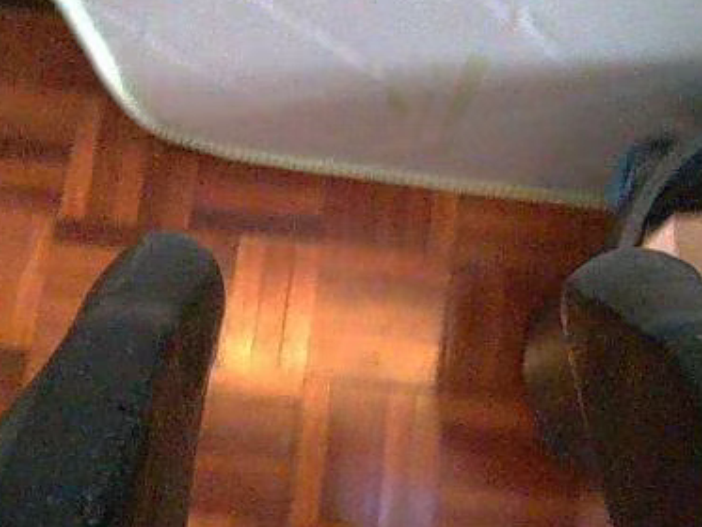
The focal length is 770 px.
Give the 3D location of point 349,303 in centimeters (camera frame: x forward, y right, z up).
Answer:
(71.6, -0.2, -3.8)

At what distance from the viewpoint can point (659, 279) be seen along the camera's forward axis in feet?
0.307

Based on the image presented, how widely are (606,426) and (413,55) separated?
432mm

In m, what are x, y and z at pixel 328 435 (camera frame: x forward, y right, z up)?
(0.689, -0.020, -0.154)

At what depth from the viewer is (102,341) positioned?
0.234 feet

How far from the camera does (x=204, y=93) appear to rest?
58.7 centimetres

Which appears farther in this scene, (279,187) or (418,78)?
(279,187)

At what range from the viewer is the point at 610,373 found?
0.299 feet

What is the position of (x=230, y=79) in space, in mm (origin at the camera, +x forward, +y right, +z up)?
(559, -89, 135)

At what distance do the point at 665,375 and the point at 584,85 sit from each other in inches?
18.63

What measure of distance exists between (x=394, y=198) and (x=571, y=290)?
63.8 centimetres

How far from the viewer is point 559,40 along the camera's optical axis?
45.9 cm

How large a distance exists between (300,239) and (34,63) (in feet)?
1.067

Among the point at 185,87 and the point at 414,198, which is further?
the point at 414,198

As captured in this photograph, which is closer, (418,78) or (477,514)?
(418,78)

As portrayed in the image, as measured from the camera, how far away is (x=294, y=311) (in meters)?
0.712

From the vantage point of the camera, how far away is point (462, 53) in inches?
19.13

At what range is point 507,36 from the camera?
1.508 feet

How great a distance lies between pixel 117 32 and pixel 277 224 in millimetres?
267

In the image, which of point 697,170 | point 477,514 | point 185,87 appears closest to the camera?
point 697,170

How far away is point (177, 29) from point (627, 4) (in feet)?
0.899

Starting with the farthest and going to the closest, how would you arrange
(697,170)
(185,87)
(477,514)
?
(477,514)
(185,87)
(697,170)

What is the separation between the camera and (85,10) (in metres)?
0.478
